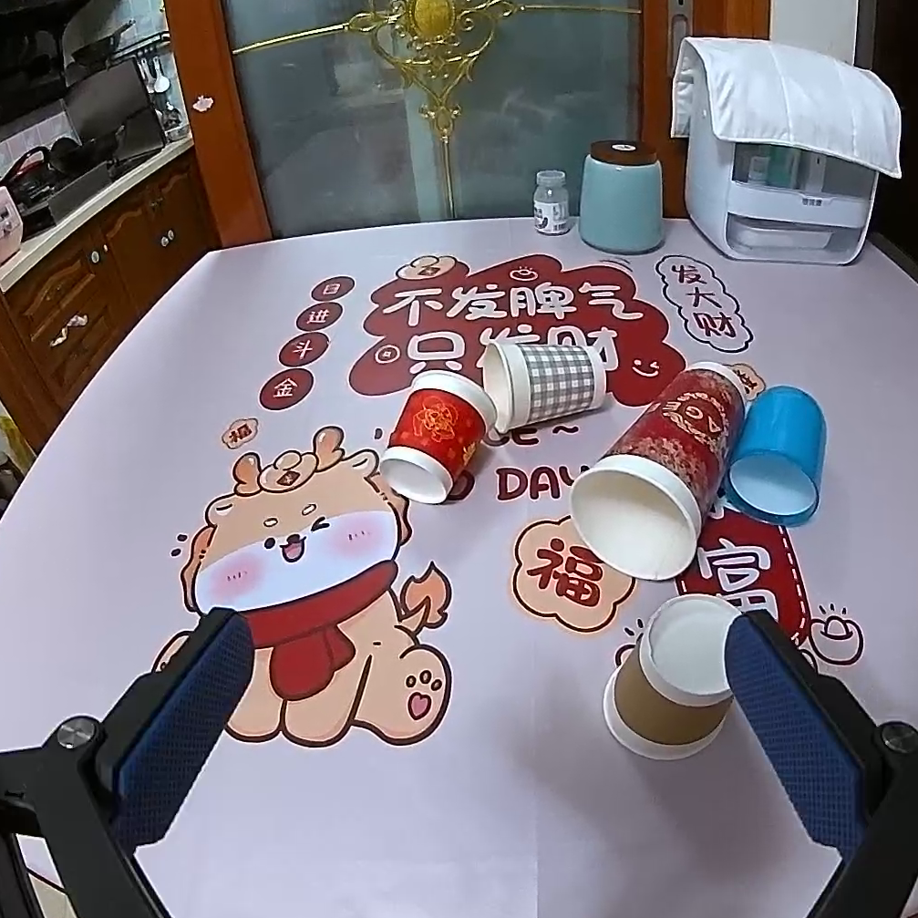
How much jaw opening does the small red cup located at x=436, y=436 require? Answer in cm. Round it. 6 cm
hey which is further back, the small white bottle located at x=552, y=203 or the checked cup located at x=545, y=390 the small white bottle
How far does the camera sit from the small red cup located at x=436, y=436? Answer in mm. 388 mm
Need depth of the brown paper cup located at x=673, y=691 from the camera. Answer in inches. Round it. 9 in
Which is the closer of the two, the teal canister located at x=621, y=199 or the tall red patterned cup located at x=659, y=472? the tall red patterned cup
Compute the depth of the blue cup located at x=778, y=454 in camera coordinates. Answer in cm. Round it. 34 cm
